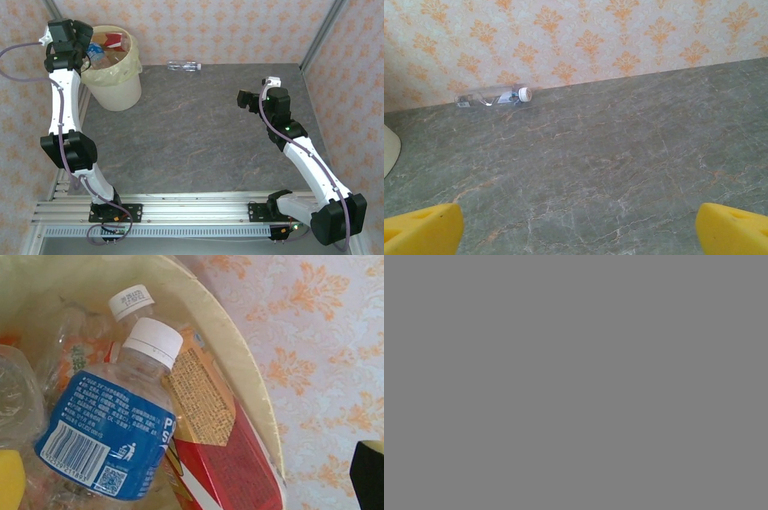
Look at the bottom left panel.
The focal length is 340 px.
**Question:** can u tell if the blue-labelled bottle at (106, 436) is left or right of gripper
Return JSON.
**Answer:** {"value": "left"}

**Question:** How far forward is the blue-labelled bottle at (106, 436), measured from the fingertips along where the gripper points in meters? Return JSON.
**Answer:** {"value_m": 0.049}

